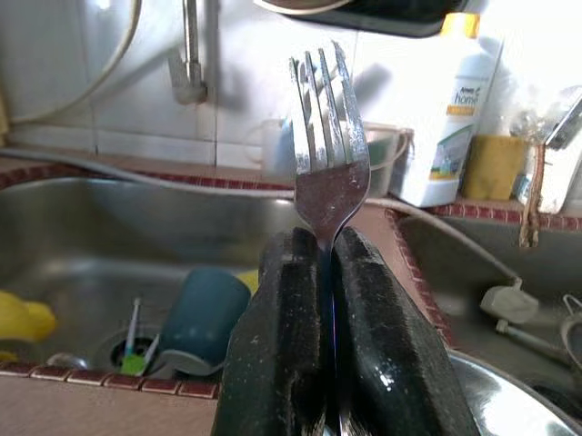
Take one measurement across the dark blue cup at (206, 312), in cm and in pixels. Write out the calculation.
Physical span ~ 11.1 cm
Edges: (181, 370), (225, 271)
Span in the image = sqrt((225 - 181)**2 + (370 - 271)**2) = 108 px
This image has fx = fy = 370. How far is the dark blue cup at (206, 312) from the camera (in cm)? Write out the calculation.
Depth = focal length * physical span / span in the image = 370 * 11.1 / 108 = 38.0 cm
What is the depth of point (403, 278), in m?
0.323
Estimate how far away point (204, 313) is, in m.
0.382
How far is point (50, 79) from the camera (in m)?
0.527
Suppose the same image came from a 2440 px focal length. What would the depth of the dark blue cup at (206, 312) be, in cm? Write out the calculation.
Depth = focal length * physical span / span in the image = 2440 * 11.1 / 108 = 250.8 cm
